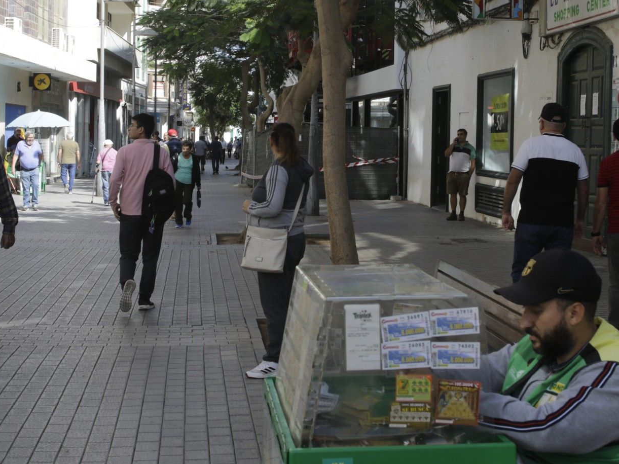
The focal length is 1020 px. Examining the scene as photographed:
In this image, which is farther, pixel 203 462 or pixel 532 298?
pixel 203 462

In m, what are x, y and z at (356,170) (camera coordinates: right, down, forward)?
(1.25, -1.63, 26.91)

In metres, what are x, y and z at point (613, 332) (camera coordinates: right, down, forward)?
(0.90, 0.29, 3.04)

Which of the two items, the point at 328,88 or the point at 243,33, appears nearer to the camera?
the point at 328,88

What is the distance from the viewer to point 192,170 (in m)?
18.8

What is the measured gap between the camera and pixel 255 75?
3710 centimetres

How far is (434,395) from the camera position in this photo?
283 centimetres

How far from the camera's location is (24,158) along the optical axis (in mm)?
21566

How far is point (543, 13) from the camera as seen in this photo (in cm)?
1593

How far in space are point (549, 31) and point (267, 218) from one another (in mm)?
9946

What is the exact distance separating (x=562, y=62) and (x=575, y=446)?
13.2 m

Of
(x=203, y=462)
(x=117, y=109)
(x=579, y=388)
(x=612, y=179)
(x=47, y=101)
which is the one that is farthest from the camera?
(x=117, y=109)

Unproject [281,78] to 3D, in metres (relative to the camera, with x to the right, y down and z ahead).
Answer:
(-0.91, -5.01, 33.08)

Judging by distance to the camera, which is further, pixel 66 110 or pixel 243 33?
pixel 66 110

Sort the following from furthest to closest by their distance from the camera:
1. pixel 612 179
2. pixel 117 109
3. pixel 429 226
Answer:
pixel 117 109, pixel 429 226, pixel 612 179

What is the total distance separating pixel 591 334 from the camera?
3.01 metres

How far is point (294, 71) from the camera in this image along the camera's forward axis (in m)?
30.9

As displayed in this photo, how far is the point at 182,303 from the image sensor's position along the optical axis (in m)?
10.1

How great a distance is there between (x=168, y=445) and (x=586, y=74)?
10822mm

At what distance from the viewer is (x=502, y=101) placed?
1847cm

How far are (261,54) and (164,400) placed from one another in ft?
50.8

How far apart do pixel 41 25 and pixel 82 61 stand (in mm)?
3551

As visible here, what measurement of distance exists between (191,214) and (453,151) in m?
5.23
